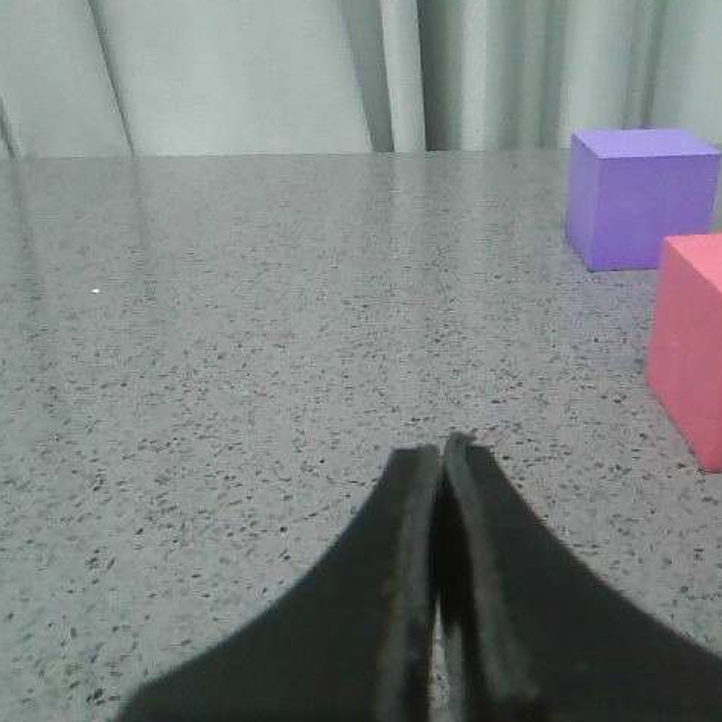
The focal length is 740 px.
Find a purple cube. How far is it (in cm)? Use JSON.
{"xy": [642, 185], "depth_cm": 36.8}
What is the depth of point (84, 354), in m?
0.315
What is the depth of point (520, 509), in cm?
9.3
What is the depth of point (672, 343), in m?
0.262
